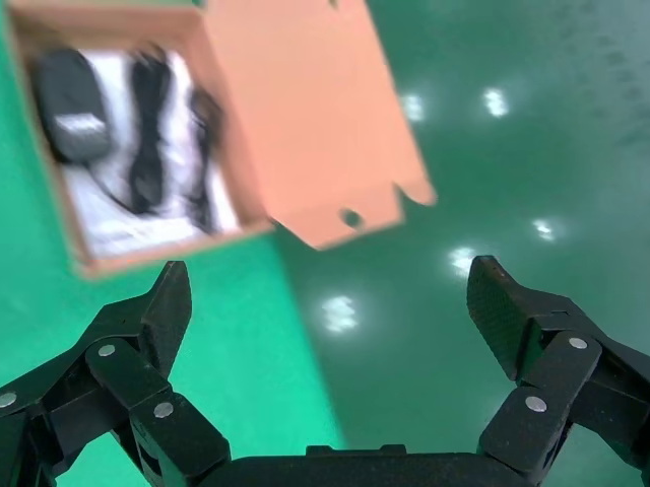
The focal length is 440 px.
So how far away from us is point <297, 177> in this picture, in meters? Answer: 0.455
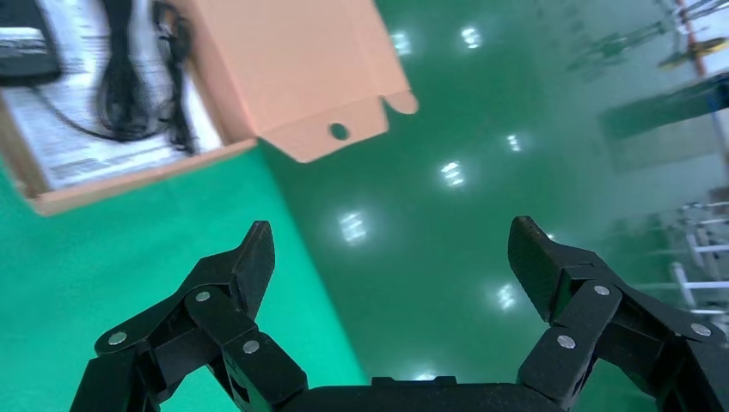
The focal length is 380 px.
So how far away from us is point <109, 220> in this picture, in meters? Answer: 0.329
